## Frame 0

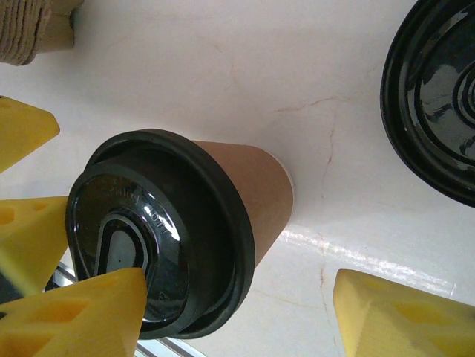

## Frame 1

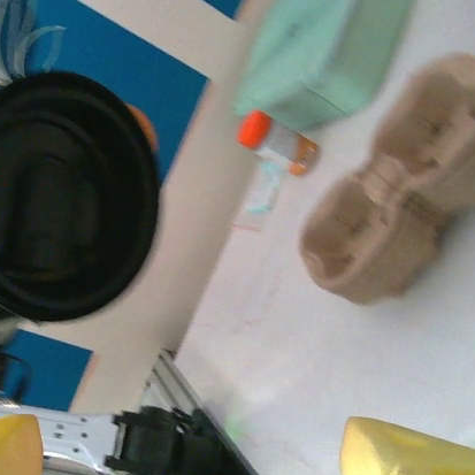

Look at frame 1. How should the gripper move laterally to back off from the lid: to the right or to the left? right
